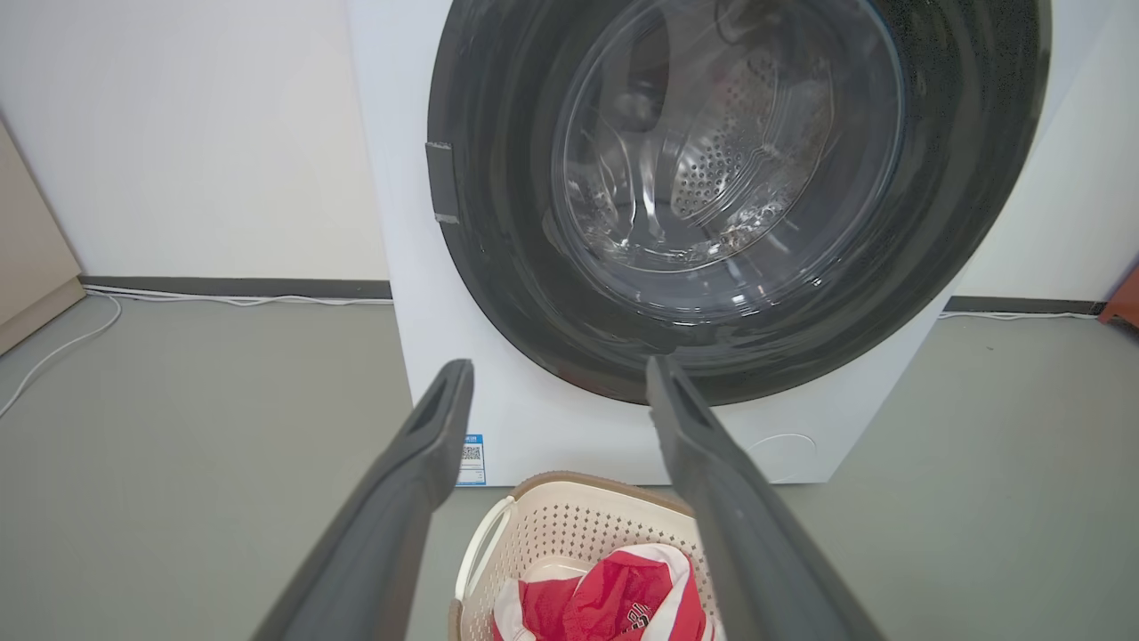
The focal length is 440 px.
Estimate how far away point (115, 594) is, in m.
0.48
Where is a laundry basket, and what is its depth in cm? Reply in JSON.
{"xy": [571, 515], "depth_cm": 51.7}
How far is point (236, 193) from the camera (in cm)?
92.3
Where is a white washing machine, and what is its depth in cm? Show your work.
Pixel: (694, 179)
Edges: (385, 242), (979, 242)
Apparent size = 979 − 385 = 594 px
Actual size ≈ 54.9 cm
Distance from the camera = focal length × actual size / apparent size = 440 × 54.9 / 594 = 40.7 cm
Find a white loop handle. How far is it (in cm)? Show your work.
Pixel: (496, 515)
Edges: (455, 597), (507, 496)
Apparent size = √((507 − 455)² + (597 − 496)²) = 114 px
Actual size ≈ 10.7 cm
Distance from the camera = focal length × actual size / apparent size = 440 × 10.7 / 114 = 41.3 cm
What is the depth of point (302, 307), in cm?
100.3
